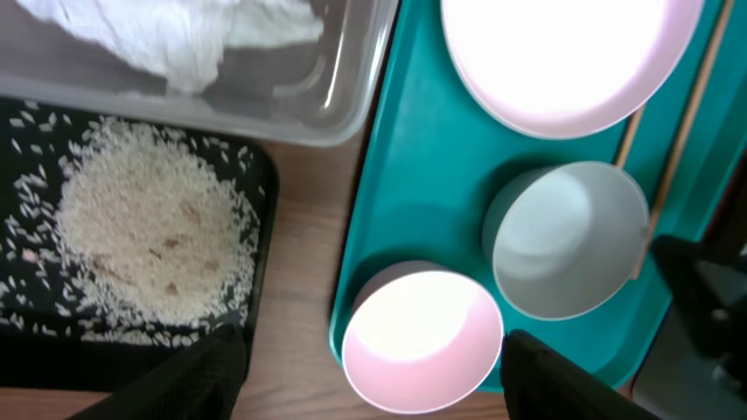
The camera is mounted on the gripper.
- Would you need to slide right to line up with the black tray located at (61,362)?
- no
- Where does the teal tray located at (445,156) sit laterally compared with the fingertips in metres?
- For the teal tray located at (445,156): 0.053 m to the right.
- What's the along-axis gap between the gripper tips and the black tray located at (61,362) in metres?
- Around 0.131 m to go.
- Along the approach direction, how far is the teal tray located at (445,156) past the fingertips in metres?
- Around 0.203 m forward.
